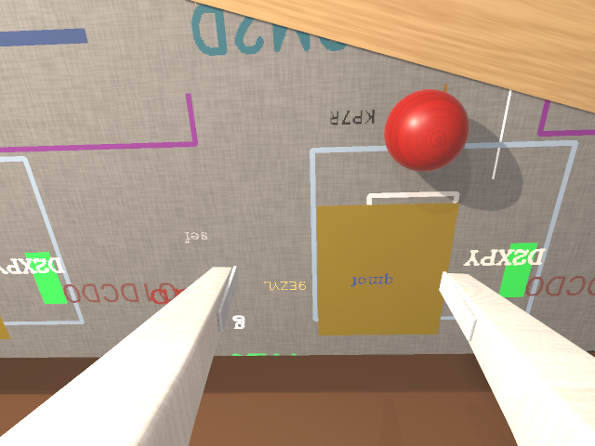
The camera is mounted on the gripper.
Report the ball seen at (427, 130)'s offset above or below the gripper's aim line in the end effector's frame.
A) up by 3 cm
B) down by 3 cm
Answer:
A
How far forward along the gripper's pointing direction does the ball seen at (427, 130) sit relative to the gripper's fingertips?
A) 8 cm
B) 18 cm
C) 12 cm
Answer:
A
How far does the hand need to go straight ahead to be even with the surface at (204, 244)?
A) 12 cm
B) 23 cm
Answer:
A
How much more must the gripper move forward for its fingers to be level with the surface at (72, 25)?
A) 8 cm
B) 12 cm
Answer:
B
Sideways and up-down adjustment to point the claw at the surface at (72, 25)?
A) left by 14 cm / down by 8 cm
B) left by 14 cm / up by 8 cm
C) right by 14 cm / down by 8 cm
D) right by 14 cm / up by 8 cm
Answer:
B
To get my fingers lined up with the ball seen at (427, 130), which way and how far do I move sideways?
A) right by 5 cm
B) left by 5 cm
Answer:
A
